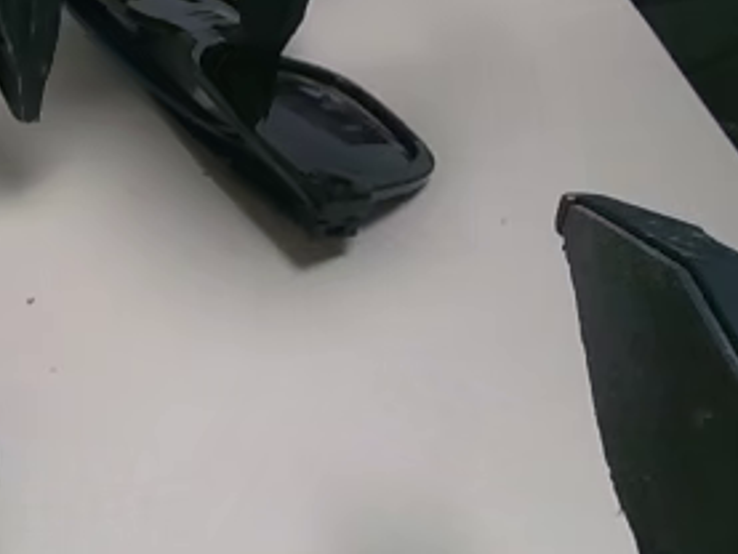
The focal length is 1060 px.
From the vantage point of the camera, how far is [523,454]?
198 mm

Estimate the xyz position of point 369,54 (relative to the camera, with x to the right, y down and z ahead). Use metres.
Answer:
(0.000, -0.063, 0.298)

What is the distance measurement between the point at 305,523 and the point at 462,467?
0.099 feet

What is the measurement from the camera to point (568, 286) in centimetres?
23.0

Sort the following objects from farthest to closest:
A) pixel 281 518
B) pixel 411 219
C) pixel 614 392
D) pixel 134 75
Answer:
pixel 134 75, pixel 411 219, pixel 281 518, pixel 614 392

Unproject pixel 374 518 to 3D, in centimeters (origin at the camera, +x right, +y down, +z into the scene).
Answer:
(0.0, 4.1, 18.7)

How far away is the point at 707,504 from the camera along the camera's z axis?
9.7 centimetres

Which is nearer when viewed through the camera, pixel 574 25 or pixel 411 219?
pixel 411 219

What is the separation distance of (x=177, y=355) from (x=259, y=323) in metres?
0.019

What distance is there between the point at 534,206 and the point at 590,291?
0.129m

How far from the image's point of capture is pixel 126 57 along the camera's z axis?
0.285m

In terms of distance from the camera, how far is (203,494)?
18.9cm

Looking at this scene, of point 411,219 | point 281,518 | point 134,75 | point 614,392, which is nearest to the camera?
point 614,392

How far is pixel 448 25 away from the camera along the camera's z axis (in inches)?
12.23

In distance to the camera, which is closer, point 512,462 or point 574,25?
point 512,462

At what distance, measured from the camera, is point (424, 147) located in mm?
256

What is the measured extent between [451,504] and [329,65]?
0.475 ft

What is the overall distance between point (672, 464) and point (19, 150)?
0.204m

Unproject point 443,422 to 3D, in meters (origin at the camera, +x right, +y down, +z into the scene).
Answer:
(0.013, 0.026, 0.202)

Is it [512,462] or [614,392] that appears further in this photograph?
[512,462]

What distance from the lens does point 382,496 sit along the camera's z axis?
190 millimetres

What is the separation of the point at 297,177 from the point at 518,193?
0.174 ft

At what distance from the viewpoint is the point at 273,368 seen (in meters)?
0.211
